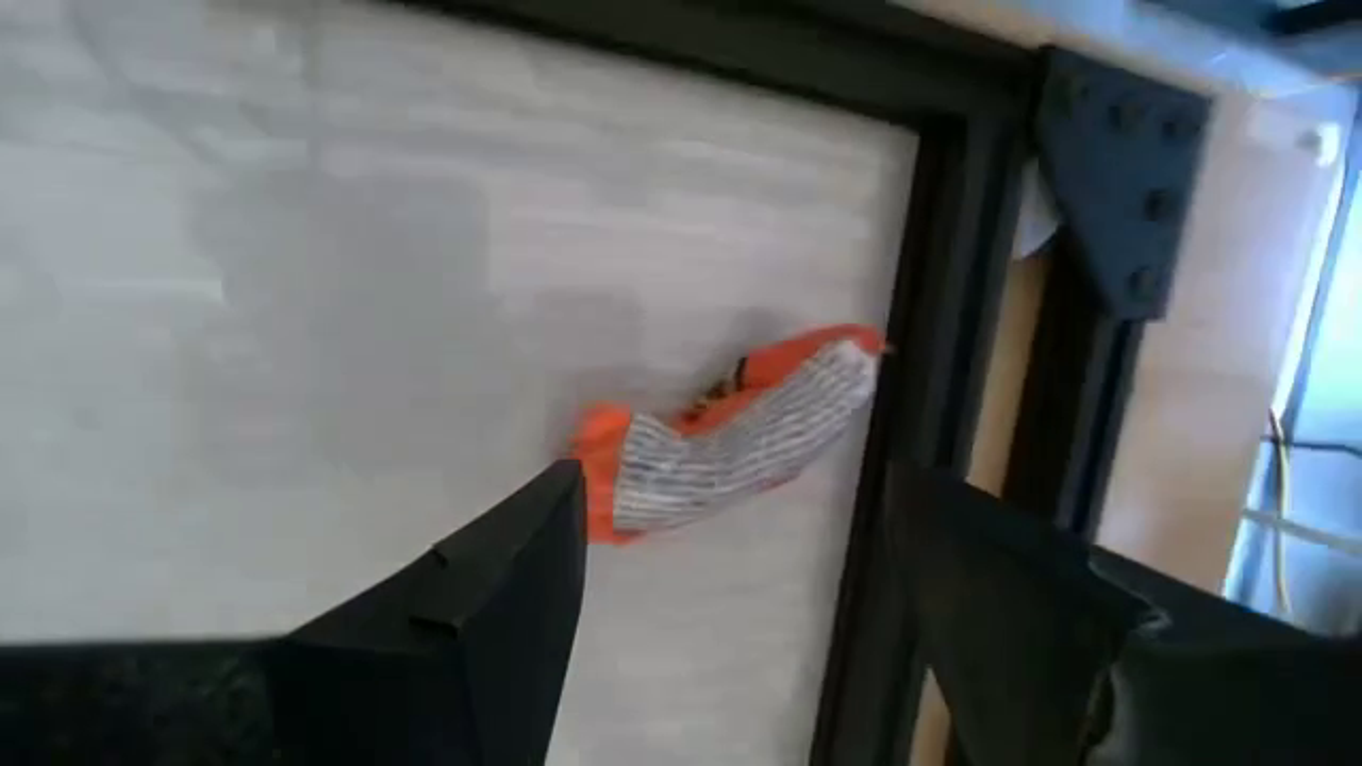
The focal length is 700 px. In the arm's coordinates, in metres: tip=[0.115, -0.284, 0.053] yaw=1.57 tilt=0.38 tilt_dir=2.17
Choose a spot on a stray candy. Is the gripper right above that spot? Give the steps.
Stray candy: pixel (726, 435)
Going straight down, the gripper lands at: (663, 438)
Gap right in the picture ≈ 0.014 m
Gap up in the picture ≈ 0.000 m
Picture right, in the arm's axes = (cos(yaw), sin(yaw)) = (cos(1.57), sin(1.57)) = (0.001, 1.000)
Picture up, in the arm's axes = (-sin(yaw), cos(yaw)) = (-1.000, 0.001)
Move = gap right * picture right + gap up * picture up = 0.014 * (0.001, 1.000) + 0.000 * (-1.000, 0.001) = (0.000, 0.014) m
Goal = tip + move = (0.115, -0.284) + (0.000, 0.014) = (0.115, -0.270) m
Length of the move = sqrt(0.000^2 + 0.014^2) = 0.014 m
Lined up (within 0.02 m)? 0.014 < 0.02, so yes
